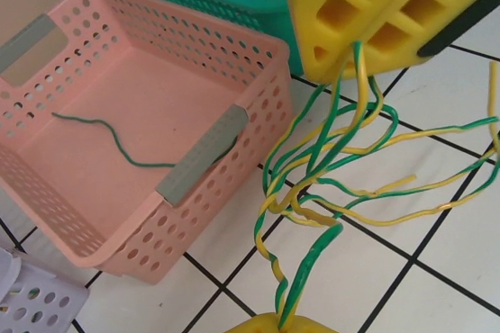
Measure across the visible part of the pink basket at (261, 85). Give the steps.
True size: about 20.9 cm
Edges: (32, 218), (203, 14)
Apparent size = sqrt((203 - 32)^2 + (218 - 14)^2) = 266 px
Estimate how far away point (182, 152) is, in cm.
34.3
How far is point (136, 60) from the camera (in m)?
0.43
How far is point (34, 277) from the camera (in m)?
0.24
